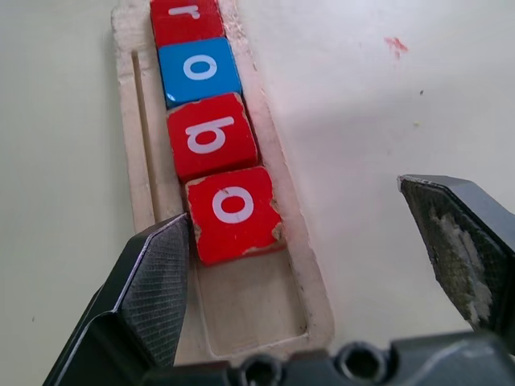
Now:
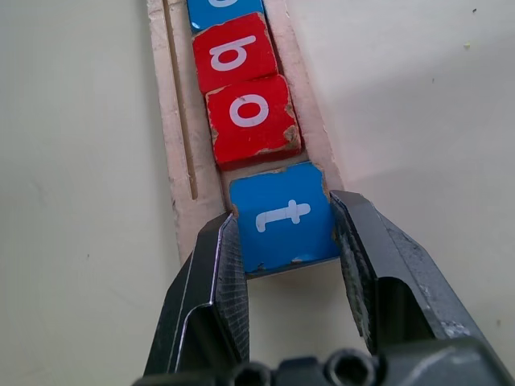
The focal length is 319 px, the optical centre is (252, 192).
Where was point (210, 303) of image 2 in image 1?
on the gripper
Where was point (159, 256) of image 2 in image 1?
hidden
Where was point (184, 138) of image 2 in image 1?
[156, 217]
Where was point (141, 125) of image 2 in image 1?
[105, 198]
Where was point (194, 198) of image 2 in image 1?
hidden
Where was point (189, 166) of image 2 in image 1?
hidden
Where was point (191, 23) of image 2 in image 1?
[166, 93]
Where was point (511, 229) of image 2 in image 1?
hidden
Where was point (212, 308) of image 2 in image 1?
on the gripper
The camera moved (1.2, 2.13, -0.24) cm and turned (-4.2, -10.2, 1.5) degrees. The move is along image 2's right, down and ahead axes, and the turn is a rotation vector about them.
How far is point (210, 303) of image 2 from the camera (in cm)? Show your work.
Match in image 1: it moves with the camera, so can't triangulate
Depth ≈ 6.1 cm
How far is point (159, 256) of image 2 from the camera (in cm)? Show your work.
Match in image 1: hidden, so can't triangulate
Depth ≈ 11.3 cm
